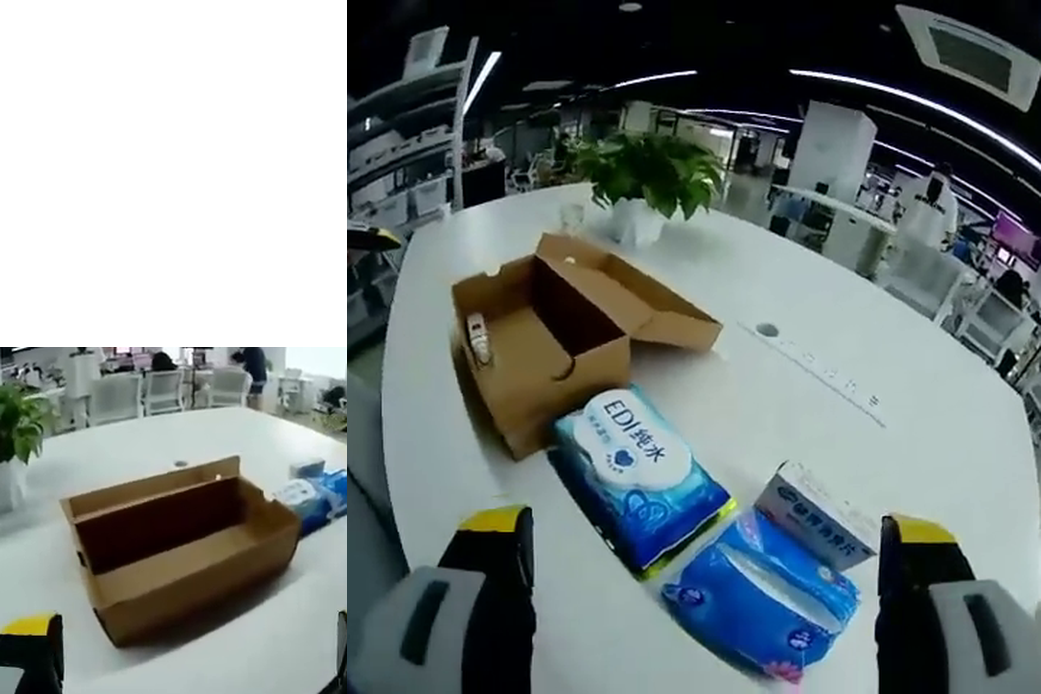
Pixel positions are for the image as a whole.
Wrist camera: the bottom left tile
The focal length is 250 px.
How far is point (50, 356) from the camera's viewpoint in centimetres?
502.7

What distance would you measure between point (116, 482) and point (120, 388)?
5.582 feet

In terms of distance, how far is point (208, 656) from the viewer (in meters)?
0.27

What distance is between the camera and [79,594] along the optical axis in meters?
0.35

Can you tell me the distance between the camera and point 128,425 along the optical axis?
1.04m

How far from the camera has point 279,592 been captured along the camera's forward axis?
332 millimetres

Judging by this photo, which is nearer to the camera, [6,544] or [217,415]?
[6,544]

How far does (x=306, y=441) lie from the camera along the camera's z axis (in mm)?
822

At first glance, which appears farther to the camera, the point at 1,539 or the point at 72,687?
the point at 1,539

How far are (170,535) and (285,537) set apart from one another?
0.610ft

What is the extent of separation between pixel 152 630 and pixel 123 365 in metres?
5.27

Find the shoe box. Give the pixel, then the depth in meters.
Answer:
(180, 546), 0.422 meters

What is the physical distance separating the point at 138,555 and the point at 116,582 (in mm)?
62

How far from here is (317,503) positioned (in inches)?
16.12

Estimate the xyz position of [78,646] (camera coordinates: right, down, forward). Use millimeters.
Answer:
(-126, 163, 281)

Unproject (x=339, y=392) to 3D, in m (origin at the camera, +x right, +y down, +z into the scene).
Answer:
(2.965, -2.295, 3.410)

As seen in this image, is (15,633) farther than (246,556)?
No

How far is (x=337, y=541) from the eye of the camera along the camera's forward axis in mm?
398
